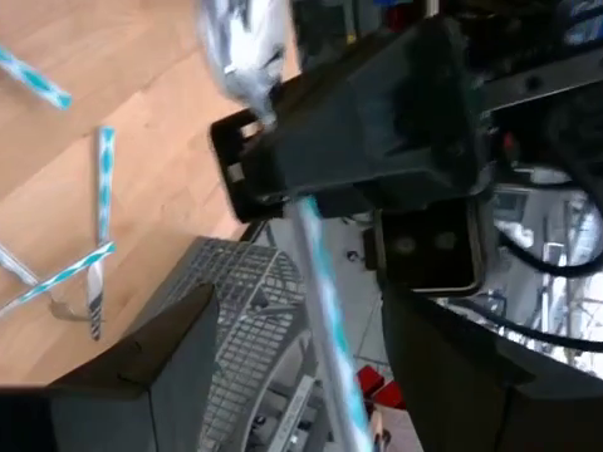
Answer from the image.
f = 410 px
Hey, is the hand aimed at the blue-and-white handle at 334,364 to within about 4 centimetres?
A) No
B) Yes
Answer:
B
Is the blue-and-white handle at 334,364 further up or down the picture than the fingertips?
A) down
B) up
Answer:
A
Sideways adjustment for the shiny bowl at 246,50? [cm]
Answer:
left 1.3 centimetres
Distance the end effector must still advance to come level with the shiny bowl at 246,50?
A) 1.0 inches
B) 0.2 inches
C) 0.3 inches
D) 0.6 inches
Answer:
A
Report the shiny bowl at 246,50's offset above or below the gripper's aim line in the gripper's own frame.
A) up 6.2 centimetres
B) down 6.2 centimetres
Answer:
A
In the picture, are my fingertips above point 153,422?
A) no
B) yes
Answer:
B
